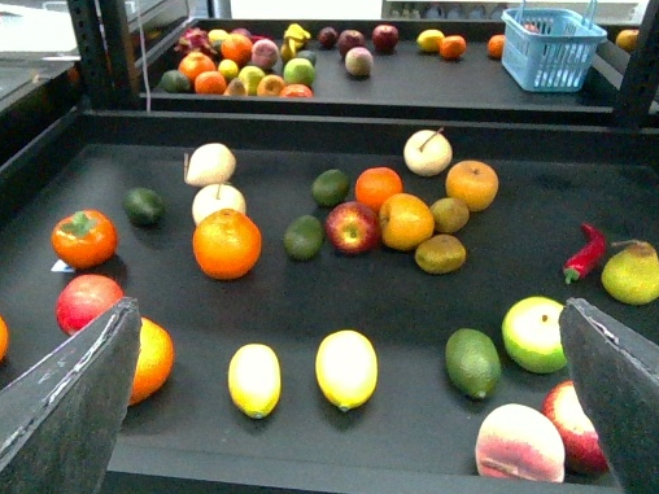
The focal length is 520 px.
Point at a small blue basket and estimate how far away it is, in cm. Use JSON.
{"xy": [551, 43], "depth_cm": 137.8}
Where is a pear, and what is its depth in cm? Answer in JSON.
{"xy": [636, 272], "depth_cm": 68.2}
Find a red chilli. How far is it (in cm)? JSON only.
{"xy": [584, 250], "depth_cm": 76.4}
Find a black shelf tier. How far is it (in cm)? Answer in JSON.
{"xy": [278, 488], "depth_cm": 43.5}
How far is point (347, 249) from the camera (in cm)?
77.6
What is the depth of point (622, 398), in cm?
8.4
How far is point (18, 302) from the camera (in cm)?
70.9
